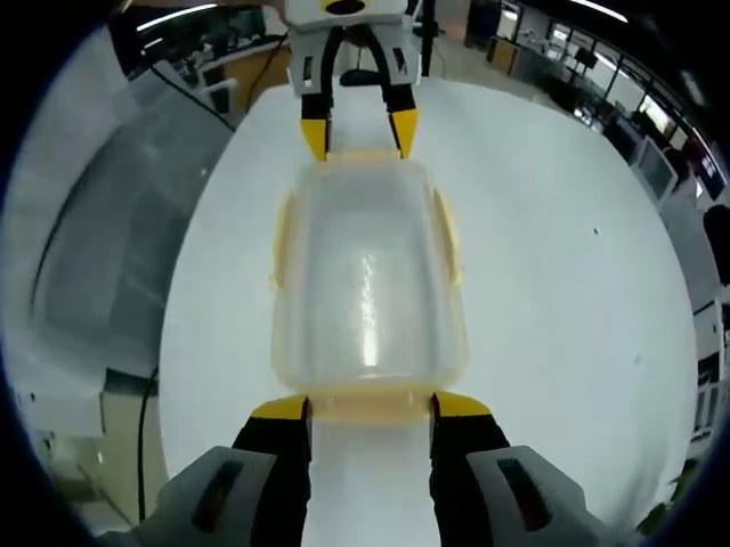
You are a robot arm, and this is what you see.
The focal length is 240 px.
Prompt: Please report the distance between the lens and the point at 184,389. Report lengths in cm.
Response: 16.9 cm

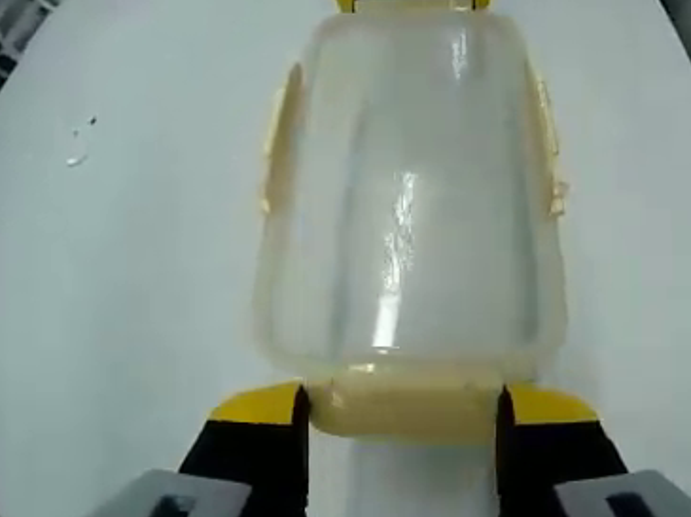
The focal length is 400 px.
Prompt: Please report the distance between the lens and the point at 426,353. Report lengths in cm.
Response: 16.5 cm

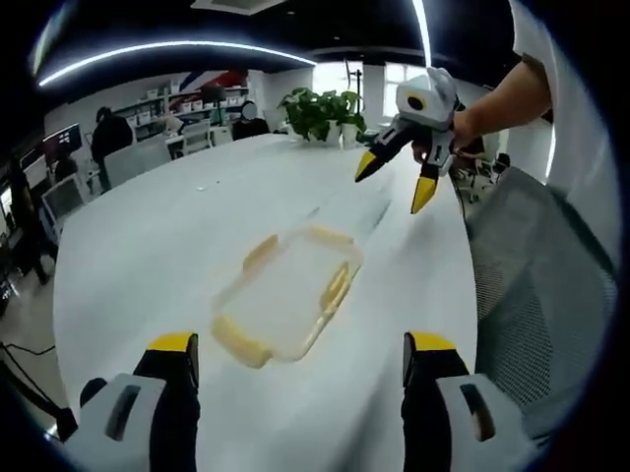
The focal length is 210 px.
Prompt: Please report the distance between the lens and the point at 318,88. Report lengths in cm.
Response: 497.1 cm

